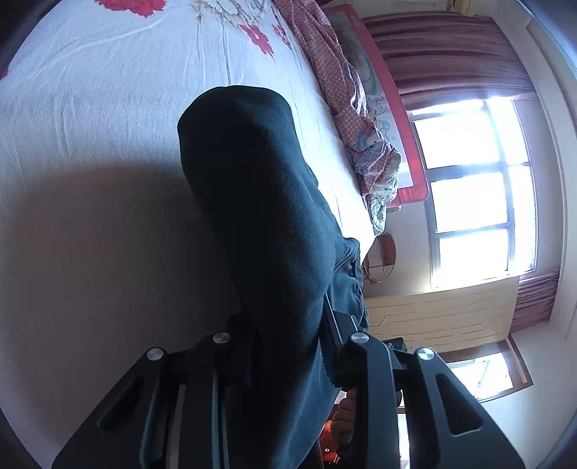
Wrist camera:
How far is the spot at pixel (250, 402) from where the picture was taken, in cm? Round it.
7

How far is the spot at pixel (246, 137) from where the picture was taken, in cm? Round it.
8

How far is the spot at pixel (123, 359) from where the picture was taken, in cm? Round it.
8

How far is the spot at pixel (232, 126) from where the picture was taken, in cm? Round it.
8

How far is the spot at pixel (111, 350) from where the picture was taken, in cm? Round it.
8

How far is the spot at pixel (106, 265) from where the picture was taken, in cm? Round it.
9

